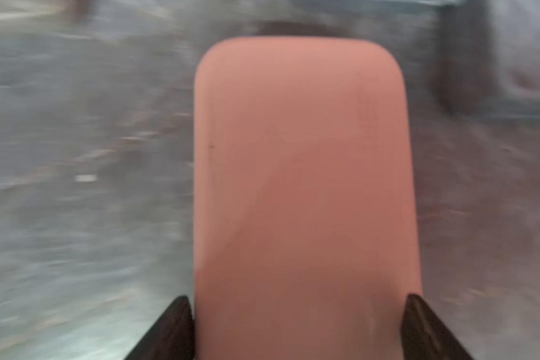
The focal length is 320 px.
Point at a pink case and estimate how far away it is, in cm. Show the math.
Pixel: (306, 199)
Edges: (194, 232), (417, 232)
Apparent span = 417 − 194 = 223 px
True span ≈ 6.6 cm
Depth = focal length × true span / apparent span = 320 × 6.6 / 223 = 9.5 cm
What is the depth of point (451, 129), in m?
0.139
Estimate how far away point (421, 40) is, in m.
0.142
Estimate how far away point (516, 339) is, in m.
0.132
